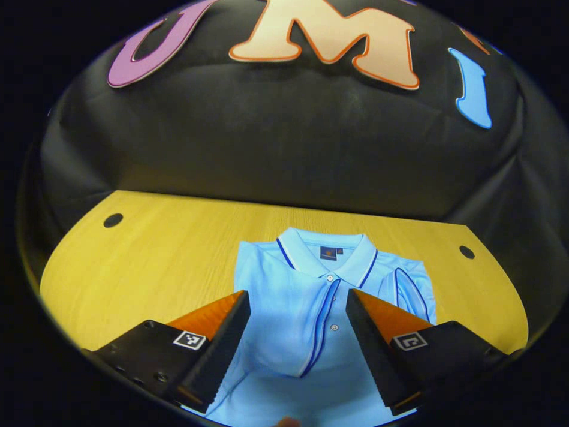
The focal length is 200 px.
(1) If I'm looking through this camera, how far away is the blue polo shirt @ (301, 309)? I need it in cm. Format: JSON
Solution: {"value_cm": 19.7}
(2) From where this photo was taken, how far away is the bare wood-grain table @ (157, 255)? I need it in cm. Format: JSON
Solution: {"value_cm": 25.1}
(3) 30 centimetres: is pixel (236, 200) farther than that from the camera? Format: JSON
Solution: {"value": true}
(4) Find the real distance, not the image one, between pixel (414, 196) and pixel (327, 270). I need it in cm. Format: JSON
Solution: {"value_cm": 29.4}
